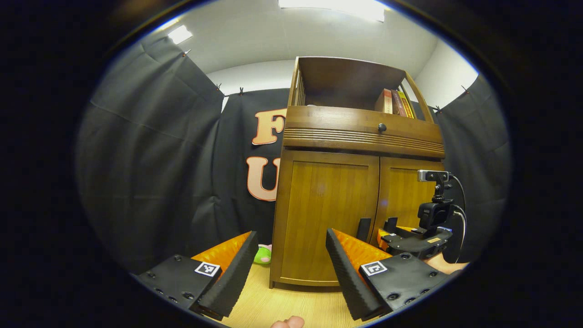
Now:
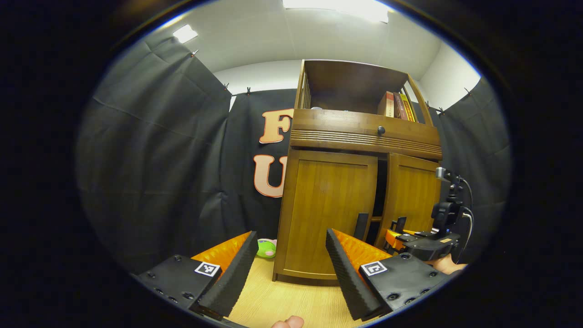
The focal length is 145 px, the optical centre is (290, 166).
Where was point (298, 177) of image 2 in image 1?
[293, 179]
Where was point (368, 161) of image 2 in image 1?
[368, 162]
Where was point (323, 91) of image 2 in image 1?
[318, 90]
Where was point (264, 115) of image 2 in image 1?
[257, 115]
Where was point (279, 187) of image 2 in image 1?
[273, 190]
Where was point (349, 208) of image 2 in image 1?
[350, 213]
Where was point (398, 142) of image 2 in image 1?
[399, 140]
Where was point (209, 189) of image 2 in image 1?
[201, 193]
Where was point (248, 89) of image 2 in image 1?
[241, 89]
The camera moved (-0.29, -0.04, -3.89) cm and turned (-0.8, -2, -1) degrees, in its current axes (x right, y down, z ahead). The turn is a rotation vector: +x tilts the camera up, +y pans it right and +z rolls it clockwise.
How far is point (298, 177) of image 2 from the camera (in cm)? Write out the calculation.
In image 1: (293, 179)
Lens distortion: small
Without the rotation = (293, 179) rotated by (0.8, 2, 1) degrees = (298, 177)
Disparity in x = 298 − 298 = 0 px, too small to triangulate
Estimated depth ≈ 44.3 cm
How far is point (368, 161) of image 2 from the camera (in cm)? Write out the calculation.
In image 1: (368, 162)
Lens distortion: too large to triangulate
Estimated depth ≈ 40.5 cm
